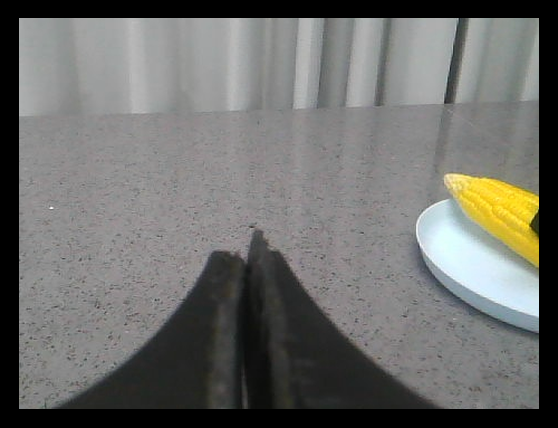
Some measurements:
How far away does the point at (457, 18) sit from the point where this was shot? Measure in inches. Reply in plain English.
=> It's roughly 32.2 in from the lens.
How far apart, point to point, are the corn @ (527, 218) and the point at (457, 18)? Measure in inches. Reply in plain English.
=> It comes to 19.5 in.
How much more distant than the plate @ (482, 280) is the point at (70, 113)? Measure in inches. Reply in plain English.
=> Roughly 13.0 in.
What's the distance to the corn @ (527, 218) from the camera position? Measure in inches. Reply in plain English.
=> I'd estimate 16.9 in.
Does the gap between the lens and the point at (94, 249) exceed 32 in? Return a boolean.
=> false
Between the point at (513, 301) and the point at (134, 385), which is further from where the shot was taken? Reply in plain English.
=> The point at (513, 301) sits farther back.
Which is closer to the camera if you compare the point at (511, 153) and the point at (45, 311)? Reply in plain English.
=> The point at (45, 311) is in front.
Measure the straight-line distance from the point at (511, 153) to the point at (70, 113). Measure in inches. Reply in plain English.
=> Estimated: 23.3 in.
